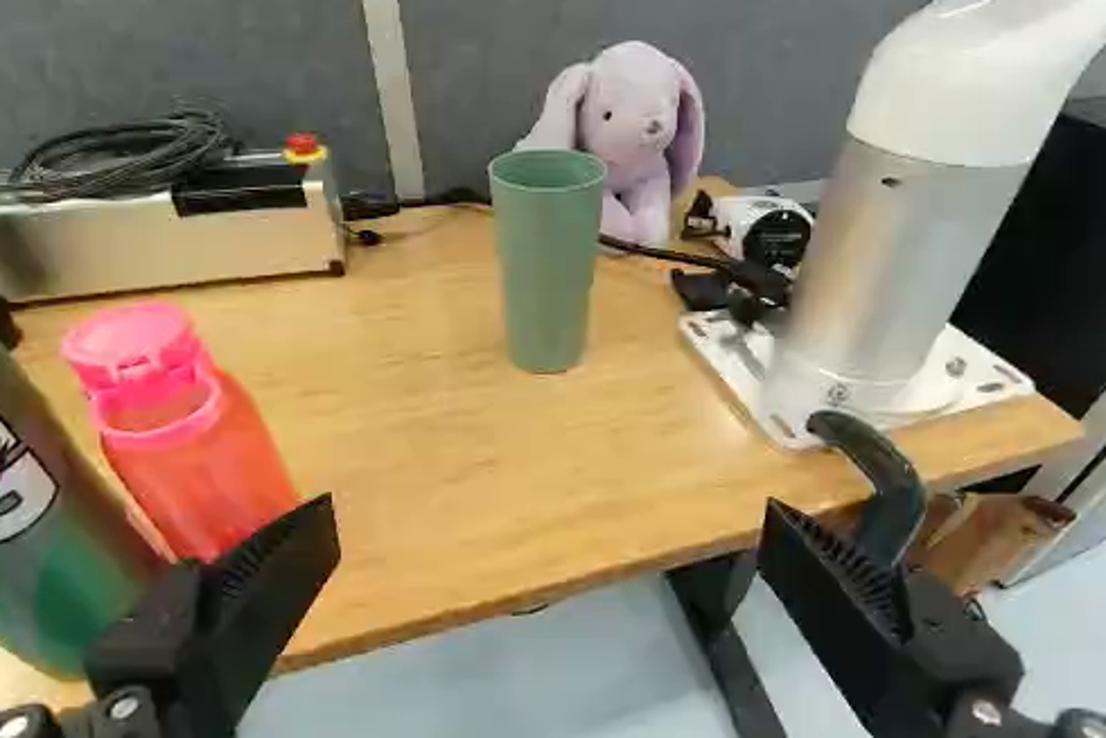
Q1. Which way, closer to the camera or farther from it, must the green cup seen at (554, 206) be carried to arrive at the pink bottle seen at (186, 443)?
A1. closer

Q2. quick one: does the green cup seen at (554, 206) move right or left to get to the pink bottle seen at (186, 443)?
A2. left

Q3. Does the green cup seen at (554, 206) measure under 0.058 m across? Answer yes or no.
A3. no

